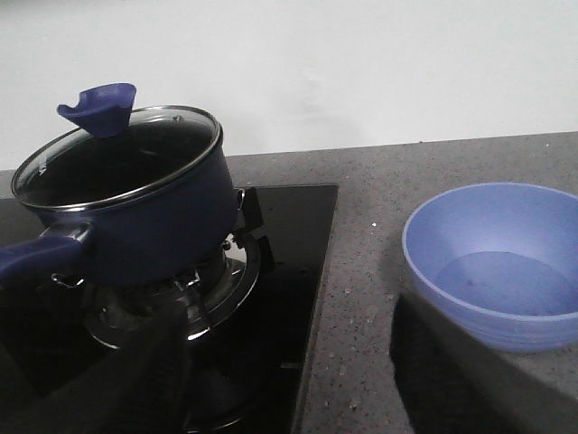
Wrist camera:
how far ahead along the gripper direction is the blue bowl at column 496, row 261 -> 245 millimetres.
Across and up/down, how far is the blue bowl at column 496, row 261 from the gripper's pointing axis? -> Right by 180 millimetres, down by 109 millimetres.
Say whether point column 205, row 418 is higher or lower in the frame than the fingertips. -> Lower.
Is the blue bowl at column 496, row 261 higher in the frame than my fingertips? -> Yes.
